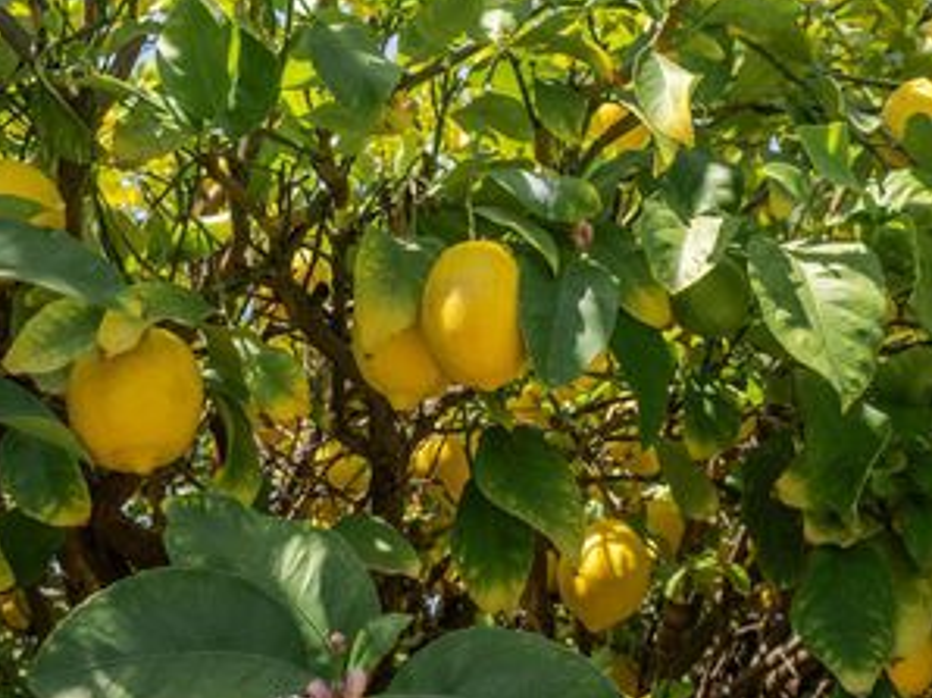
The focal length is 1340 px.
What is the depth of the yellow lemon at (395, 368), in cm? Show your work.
Endpoints: (384, 338), (420, 405)
Physical span ≈ 6.1 cm
Span in the image = √((420 − 384)² + (405 − 338)²) = 76 px
Distance from the camera = focal length × physical span / span in the image = 1340 × 6.1 / 76 = 107.6 cm
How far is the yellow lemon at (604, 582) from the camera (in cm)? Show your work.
Endpoints: (643, 541), (571, 613)
Physical span ≈ 11.1 cm
Span in the image = √((643 − 571)² + (613 − 541)²) = 102 px
Distance from the camera = focal length × physical span / span in the image = 1340 × 11.1 / 102 = 145.8 cm
